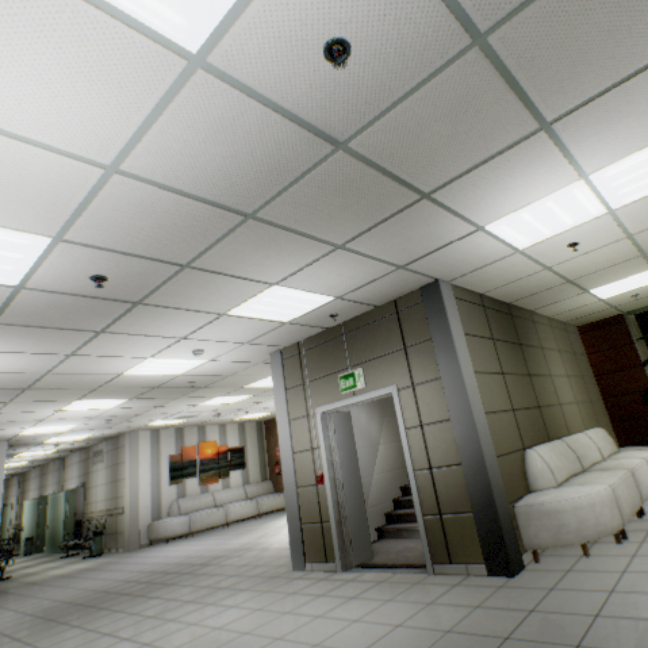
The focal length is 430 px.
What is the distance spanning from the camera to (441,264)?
4.87m

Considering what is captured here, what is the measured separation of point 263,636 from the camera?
4.29 m

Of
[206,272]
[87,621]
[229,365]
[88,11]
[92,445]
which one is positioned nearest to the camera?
[88,11]

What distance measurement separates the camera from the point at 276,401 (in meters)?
7.32

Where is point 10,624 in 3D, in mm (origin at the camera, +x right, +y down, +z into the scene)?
(-4520, 4348, 7068)

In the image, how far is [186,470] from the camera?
14880 millimetres

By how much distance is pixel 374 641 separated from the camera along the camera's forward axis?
3.61 meters

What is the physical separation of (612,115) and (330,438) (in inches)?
207

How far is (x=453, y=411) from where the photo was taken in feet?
16.4

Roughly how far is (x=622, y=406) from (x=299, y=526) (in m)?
7.20

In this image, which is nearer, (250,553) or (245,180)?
(245,180)

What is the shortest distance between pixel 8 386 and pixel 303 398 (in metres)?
4.43

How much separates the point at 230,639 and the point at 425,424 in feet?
9.49

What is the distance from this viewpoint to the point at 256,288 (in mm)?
4806

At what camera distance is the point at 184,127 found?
246 centimetres

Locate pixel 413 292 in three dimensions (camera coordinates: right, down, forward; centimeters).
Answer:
(120, -42, 559)

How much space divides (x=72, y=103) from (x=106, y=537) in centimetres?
1536

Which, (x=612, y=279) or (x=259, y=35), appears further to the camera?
(x=612, y=279)

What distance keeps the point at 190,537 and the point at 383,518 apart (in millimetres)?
8020

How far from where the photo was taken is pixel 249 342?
268 inches

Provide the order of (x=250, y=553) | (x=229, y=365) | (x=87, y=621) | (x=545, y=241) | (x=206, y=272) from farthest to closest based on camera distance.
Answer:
(x=250, y=553), (x=229, y=365), (x=87, y=621), (x=545, y=241), (x=206, y=272)

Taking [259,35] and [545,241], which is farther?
[545,241]

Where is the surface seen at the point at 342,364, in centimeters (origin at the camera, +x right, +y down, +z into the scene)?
(31, 58, 637)
